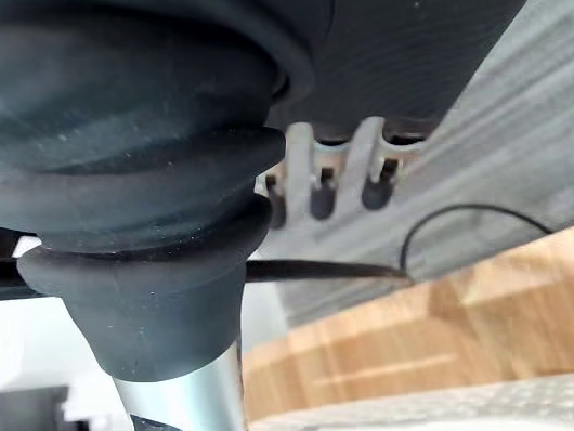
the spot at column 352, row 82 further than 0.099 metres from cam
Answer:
no
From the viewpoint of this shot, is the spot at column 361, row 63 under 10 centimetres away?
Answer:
yes
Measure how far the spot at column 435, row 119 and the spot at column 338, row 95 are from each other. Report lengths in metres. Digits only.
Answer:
0.030
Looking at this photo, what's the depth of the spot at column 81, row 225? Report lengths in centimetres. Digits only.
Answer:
5.0
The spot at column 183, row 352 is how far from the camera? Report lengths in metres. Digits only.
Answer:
0.063
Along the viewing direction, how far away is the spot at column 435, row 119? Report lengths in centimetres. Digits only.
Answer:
8.6
